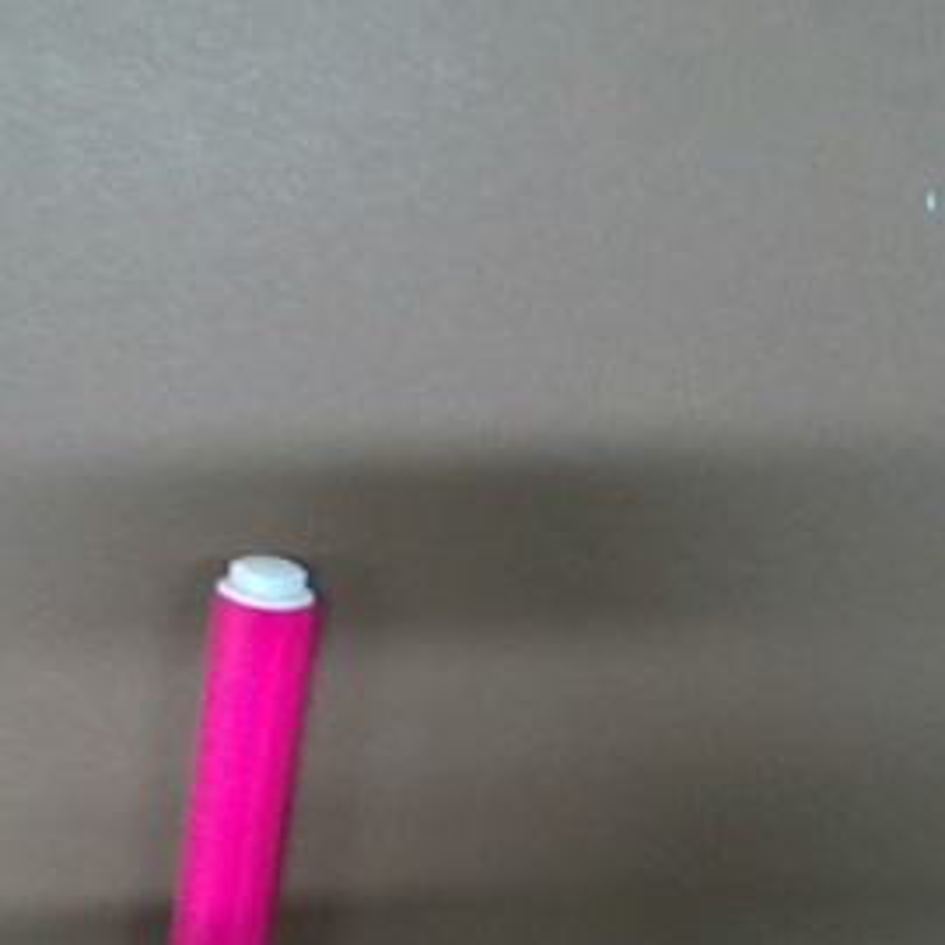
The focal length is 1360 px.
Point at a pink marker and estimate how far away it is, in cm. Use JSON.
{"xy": [264, 607], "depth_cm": 20.9}
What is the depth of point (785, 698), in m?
0.221
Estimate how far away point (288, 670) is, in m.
0.213
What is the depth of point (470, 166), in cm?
20.2
